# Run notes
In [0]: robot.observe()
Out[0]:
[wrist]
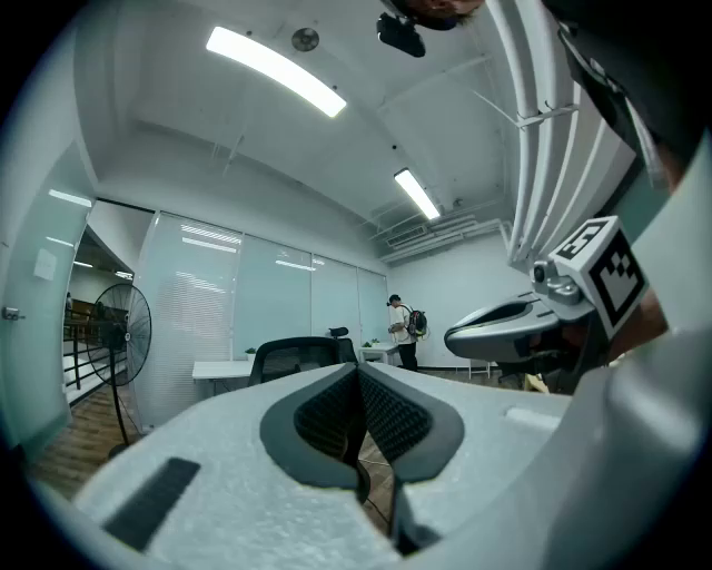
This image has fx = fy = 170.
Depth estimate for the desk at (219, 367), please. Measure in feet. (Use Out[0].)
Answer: 4.1
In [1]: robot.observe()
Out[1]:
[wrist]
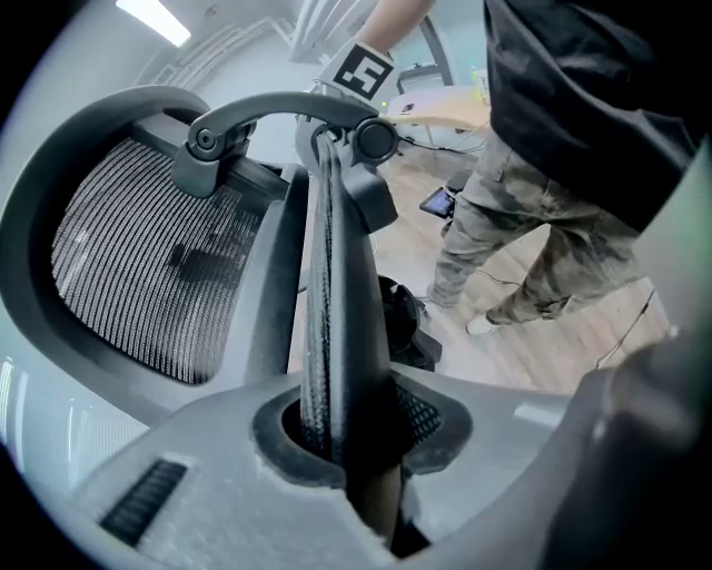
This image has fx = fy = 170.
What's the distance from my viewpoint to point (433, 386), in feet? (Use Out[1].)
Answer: 0.2
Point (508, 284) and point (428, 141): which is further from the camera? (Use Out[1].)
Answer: point (428, 141)
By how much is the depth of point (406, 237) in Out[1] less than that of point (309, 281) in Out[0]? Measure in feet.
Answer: 3.9
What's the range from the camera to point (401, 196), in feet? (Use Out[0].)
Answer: 8.7
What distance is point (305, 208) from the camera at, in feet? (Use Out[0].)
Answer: 8.6
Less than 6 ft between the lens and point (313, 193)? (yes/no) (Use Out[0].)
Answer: no
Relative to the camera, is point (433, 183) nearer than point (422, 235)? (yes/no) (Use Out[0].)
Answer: yes
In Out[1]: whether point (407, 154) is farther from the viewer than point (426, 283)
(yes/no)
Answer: yes
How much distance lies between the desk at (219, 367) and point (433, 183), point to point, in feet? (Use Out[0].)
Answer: 11.8
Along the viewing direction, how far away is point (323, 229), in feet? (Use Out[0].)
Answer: 9.2
